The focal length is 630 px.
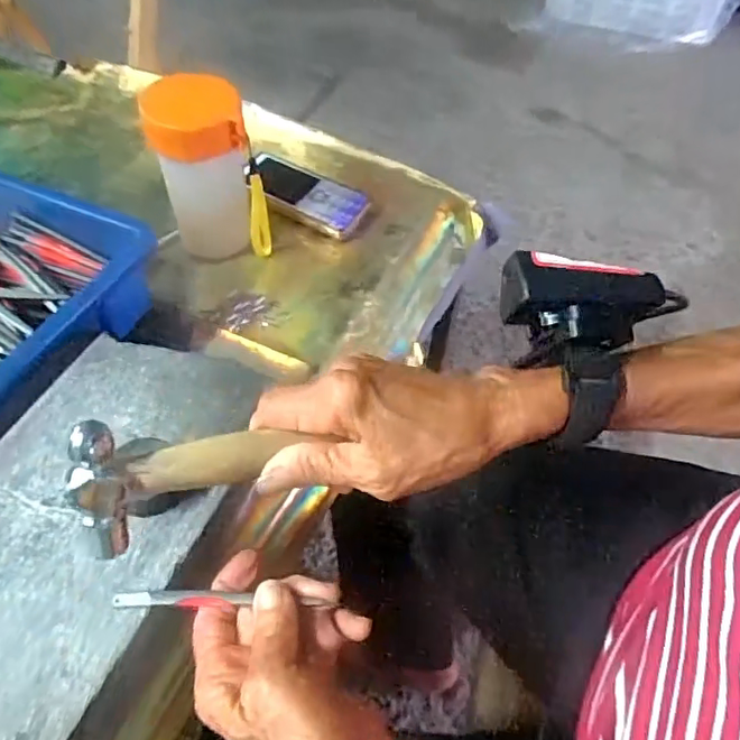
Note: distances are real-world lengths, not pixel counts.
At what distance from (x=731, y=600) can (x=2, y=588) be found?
33.0cm

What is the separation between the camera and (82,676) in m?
0.290

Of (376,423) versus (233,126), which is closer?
(376,423)

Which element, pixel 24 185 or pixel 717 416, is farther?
pixel 24 185

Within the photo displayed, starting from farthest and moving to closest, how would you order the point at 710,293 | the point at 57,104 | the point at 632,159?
the point at 632,159
the point at 710,293
the point at 57,104

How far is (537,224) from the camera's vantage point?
57.20 inches

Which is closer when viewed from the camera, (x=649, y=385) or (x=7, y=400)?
(x=649, y=385)

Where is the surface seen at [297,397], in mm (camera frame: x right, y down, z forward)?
(-32, 12, 275)

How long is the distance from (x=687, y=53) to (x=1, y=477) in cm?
219.8

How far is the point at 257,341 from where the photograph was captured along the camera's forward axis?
0.488 meters

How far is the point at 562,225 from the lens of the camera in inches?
57.62

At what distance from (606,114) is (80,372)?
1.803 metres

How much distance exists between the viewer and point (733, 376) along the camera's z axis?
29.7 centimetres

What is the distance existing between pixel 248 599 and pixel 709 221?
1.565 m

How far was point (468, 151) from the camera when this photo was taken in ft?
4.848

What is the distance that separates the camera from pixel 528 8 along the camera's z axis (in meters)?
2.030

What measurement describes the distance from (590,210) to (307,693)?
1458 mm

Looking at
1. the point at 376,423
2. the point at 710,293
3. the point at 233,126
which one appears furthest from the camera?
the point at 710,293

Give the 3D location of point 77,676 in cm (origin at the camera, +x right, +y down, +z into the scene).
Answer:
(-13.4, 14.1, 29.0)

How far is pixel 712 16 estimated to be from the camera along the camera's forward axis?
6.154ft

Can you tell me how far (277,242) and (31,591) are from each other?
340 millimetres

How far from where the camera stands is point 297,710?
0.818 ft

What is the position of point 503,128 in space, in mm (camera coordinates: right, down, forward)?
(340, -613, 1599)
